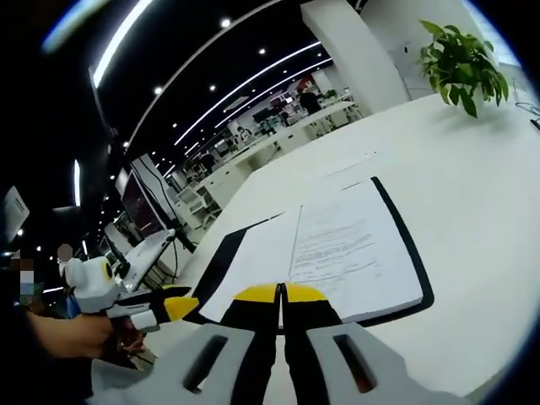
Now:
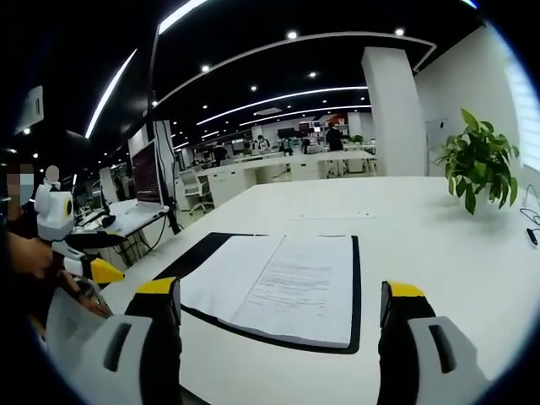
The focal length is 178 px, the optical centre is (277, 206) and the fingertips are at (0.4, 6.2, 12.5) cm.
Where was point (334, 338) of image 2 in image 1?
[405, 297]
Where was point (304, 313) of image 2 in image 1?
[358, 281]
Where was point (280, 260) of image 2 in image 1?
[307, 232]
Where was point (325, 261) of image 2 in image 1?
[355, 214]
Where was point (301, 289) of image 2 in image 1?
[343, 255]
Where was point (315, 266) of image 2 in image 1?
[348, 223]
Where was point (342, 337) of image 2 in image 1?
[414, 291]
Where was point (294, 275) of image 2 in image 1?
[328, 243]
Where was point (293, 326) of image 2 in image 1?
[353, 302]
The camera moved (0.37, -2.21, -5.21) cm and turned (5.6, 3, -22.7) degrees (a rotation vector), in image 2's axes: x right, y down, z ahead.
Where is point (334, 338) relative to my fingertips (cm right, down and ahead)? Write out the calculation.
Match in image 1: (405, 297)
Lens distortion: large, but it mostly cancels out here
Without the rotation = (405, 297) rotated by (-5.6, -3, 22.7) degrees = (350, 360)
Shift in y = 360 - 338 = 22 px
Pixels from centre = 360 - 206 = 154 px
Depth = (focal length * move down - pixels from centre * move ahead) / shift = (178 * (-2.21) - 154 * (-5.21)) / 22 = (-393.38 - (-802.34)) / 22 = 408.96 / 22 = 18.6 cm
Right of the camera ≈ 7.8 cm
Down from the camera ≈ 18.1 cm
Offset = (right, down, depth) - fingertips = (7.8, 18.1, 18.6) - (0.4, 6.2, 12.5) = (7.4, 11.9, 6.1) cm
If I closed now, would that point be between the fingertips? no
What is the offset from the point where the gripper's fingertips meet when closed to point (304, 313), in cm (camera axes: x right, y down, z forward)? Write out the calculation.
Match in image 1: (358, 281)
Lens distortion: too large to triangulate
Depth ≈ 23.8 cm
Right of the camera ≈ 4.2 cm
Down from the camera ≈ 16.5 cm
Offset = (right, down, depth) - fingertips = (4.2, 16.5, 23.8) - (0.4, 6.2, 12.5) = (3.8, 10.3, 11.3) cm
If I closed now, would that point be between the fingertips? no
